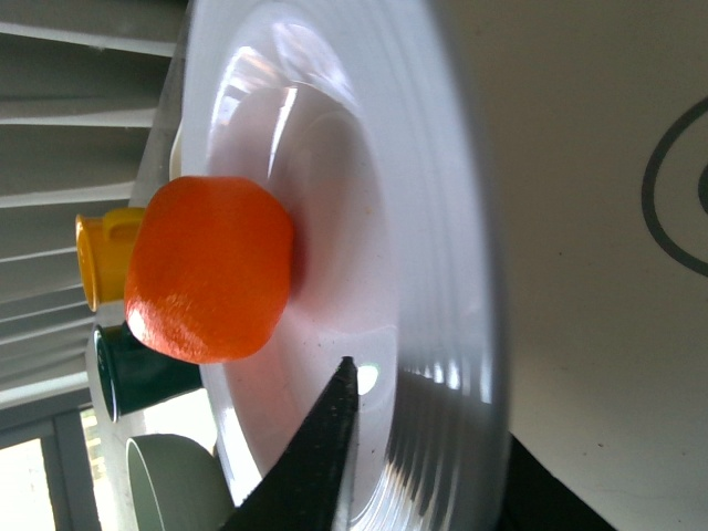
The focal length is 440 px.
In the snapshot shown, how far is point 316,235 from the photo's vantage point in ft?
0.525

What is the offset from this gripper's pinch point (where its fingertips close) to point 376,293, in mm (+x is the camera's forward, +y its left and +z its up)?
(39, 1, 15)

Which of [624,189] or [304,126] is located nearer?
[624,189]

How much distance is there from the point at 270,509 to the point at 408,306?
4.2 centimetres

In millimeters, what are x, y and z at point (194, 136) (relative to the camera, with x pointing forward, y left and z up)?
(203, 74, 62)

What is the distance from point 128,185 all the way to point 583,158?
46.3 cm

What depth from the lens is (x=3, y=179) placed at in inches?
15.26

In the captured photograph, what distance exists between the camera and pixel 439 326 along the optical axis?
0.079 m

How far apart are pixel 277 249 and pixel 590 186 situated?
3.76 inches

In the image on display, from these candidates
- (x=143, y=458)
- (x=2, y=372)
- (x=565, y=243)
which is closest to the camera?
(x=565, y=243)

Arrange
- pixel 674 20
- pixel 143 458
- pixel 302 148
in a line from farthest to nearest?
pixel 143 458
pixel 302 148
pixel 674 20

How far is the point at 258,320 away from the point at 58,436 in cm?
158.4

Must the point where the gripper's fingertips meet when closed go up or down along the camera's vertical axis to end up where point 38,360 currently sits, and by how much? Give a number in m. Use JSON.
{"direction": "down", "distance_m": 0.187}

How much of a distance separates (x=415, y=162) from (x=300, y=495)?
0.061 metres

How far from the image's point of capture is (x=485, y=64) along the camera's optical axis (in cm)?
11.1

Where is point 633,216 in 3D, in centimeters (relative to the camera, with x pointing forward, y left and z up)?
(8.8, -5.6, 1.1)

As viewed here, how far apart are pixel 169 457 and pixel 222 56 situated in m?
0.274

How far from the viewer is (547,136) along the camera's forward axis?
10.1 cm

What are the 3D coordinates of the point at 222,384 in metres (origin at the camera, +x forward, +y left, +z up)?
(0.198, 0.059, -0.051)

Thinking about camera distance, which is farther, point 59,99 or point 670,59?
point 59,99

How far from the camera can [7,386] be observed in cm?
110.1

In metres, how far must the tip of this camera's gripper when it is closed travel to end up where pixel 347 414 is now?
0.024

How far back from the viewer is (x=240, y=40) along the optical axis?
0.150 m

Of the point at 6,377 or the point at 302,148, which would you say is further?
the point at 6,377

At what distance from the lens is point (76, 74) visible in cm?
32.3

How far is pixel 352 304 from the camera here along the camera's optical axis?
0.149 metres

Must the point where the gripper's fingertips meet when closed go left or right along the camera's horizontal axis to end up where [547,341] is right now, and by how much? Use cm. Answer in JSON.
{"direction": "right", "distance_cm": 3.9}
